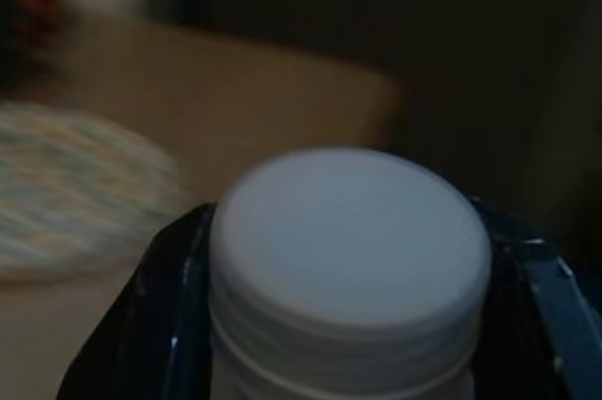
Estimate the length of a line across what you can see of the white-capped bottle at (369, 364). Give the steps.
Actual size: about 2.9 cm
Edge pixels: (217, 356), (467, 370)
Apparent size = sqrt((467 - 217)^2 + (370 - 356)^2) = 250 px
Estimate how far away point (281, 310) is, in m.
0.075
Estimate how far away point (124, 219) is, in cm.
36.4
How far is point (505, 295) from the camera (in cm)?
8.0
